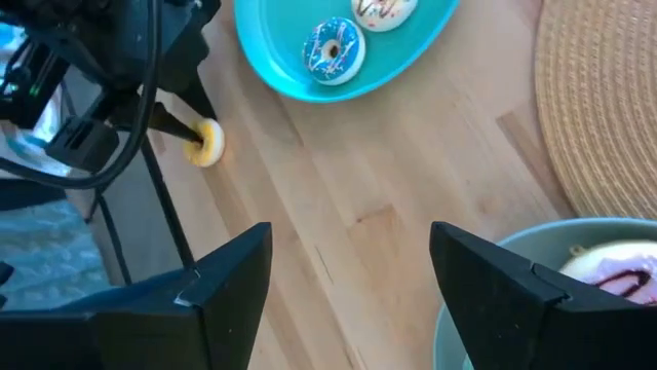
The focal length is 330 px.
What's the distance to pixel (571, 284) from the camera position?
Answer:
0.066 meters
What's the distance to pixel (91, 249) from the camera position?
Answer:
1.923 meters
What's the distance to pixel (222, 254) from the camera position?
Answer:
0.080 meters
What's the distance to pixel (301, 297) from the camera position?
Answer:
0.291 meters
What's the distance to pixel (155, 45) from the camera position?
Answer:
0.209 meters
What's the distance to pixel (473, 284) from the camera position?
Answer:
0.082 meters
